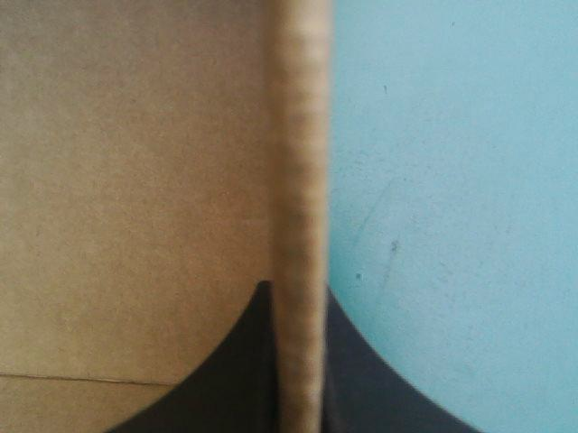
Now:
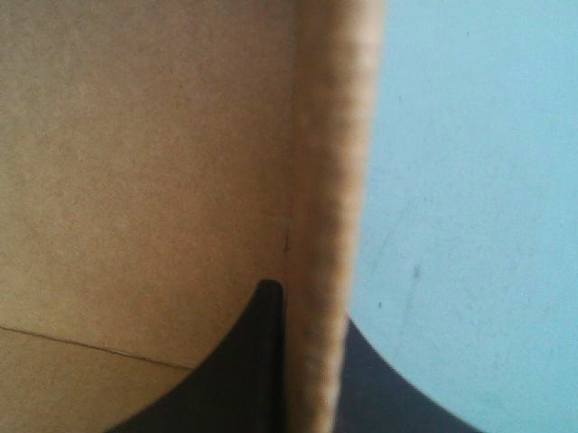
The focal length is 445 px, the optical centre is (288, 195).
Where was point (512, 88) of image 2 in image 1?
[495, 75]
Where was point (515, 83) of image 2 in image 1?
[498, 69]
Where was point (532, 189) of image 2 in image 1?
[512, 170]
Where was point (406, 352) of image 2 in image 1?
[382, 319]
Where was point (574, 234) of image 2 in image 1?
[555, 213]
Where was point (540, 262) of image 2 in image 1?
[518, 238]
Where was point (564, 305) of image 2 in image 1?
[542, 280]
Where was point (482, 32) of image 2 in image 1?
[467, 23]
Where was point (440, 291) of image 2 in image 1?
[416, 265]
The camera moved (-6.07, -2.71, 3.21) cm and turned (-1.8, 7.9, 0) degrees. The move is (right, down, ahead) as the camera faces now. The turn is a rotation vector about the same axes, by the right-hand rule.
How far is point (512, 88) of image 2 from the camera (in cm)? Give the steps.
Match in image 1: (495, 75)
Lens distortion: small
With the camera's turn undone = (495, 75) rotated by (1.8, -7.9, 0) degrees = (426, 67)
Disparity in x = 426 - 512 = -86 px
Pixels from centre = 426 - 288 = 138 px
Depth = (focal length · move right - pixels from centre · move ahead) / disparity = (445 · (-6.07) - 138 · 3.21) / (-86) = (-2701.15 - 442.98) / (-86) = -3144.13 / (-86) = 36.6 cm
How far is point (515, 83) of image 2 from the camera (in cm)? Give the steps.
Match in image 1: (498, 69)
Lens distortion: small
With the camera's turn undone = (498, 69) rotated by (1.8, -7.9, 0) degrees = (429, 61)
Disparity in x = 429 - 515 = -86 px
Pixels from centre = 429 - 288 = 141 px
Depth = (focal length · move right - pixels from centre · move ahead) / disparity = (445 · (-6.07) - 141 · 3.21) / (-86) = (-2701.15 - 452.61) / (-86) = -3153.76 / (-86) = 36.7 cm
